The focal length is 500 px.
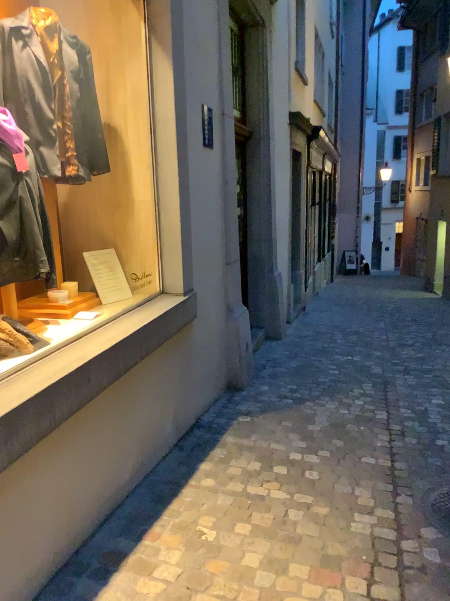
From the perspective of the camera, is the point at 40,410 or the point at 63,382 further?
the point at 63,382

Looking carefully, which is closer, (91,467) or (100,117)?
(91,467)

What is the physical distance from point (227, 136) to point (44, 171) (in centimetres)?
168

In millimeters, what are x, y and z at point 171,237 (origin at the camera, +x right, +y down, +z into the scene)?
(-330, -353, 3092)

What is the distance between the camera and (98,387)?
2.09 metres

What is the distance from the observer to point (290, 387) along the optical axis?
14.5 feet

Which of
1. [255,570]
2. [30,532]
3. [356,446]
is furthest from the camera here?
[356,446]

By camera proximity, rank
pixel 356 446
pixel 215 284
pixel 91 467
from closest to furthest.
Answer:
pixel 91 467 < pixel 356 446 < pixel 215 284

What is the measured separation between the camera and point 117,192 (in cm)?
316

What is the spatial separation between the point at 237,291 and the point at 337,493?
221cm

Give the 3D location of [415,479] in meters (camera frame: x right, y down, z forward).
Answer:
(1.08, 1.04, 2.80)

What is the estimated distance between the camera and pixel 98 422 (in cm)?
216

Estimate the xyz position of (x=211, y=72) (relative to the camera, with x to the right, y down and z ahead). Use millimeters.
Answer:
(-90, -1525, 3430)

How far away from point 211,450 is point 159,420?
406 mm

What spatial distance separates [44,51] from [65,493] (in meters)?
2.09

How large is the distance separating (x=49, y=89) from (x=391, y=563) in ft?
8.92

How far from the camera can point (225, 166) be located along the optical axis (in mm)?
3818

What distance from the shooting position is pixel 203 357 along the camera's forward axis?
3.61 metres

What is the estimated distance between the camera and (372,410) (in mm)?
3869

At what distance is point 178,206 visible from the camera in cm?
310

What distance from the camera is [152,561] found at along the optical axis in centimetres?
199

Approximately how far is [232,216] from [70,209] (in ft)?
5.13

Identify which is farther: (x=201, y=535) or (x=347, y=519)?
(x=347, y=519)
